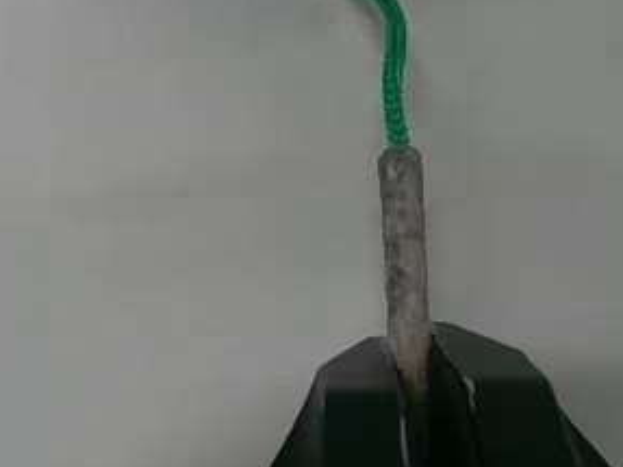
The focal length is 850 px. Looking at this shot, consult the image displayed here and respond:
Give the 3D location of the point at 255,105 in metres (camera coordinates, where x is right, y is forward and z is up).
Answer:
(-0.008, 0.117, 0.017)

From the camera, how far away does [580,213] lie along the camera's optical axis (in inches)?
4.33

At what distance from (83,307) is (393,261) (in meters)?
0.041

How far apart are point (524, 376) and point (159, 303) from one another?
51 mm

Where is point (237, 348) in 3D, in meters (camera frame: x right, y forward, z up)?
(-0.009, 0.106, -0.014)

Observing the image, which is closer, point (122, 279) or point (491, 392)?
point (491, 392)

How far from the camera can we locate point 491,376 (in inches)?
3.00

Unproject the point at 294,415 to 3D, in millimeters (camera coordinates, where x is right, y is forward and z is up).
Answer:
(-2, 102, -22)

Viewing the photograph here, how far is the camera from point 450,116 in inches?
4.52

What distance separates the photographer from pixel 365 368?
0.086 m

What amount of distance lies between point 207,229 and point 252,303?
12mm

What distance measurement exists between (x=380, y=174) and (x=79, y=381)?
0.151ft

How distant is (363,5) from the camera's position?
0.398 ft

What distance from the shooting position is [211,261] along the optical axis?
0.362 feet

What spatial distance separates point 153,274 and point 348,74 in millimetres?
38

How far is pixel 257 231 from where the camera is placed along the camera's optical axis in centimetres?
11.1

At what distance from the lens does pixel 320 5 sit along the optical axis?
0.398 ft

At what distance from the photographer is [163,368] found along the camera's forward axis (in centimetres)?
10.7
